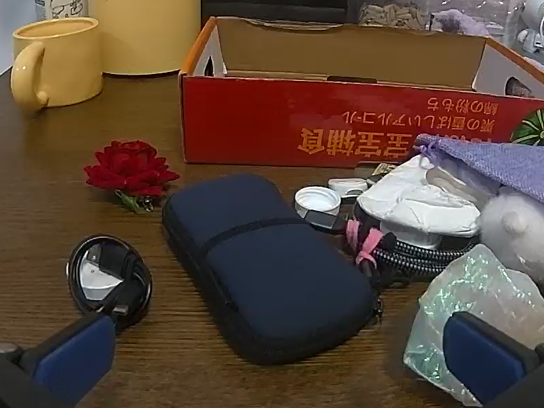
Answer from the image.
- Which thirds line could the red fabric rose at (131, 169) reach without crossing the centre of the frame: right or left?
- Left.
- Trimming one side off the image so that the red fabric rose at (131, 169) stays in, which side goes, the left or right?
- Right.
